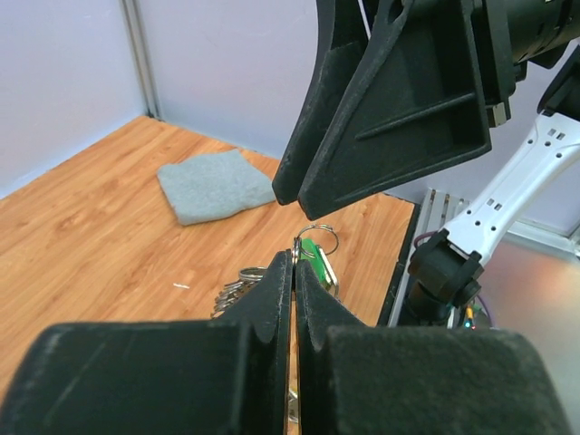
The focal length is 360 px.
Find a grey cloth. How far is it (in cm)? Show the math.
Pixel: (206, 188)
Edges: (168, 199), (261, 172)
Size in the image = sqrt((261 - 168)**2 + (199 - 172)**2) = 97 px
Actual size ~ 19.0 cm
Distance from the camera = focal length * actual size / size in the image = 360 * 19.0 / 97 = 70.5 cm
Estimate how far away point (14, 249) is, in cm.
57.2
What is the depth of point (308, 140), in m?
0.171
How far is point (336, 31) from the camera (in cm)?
16.8
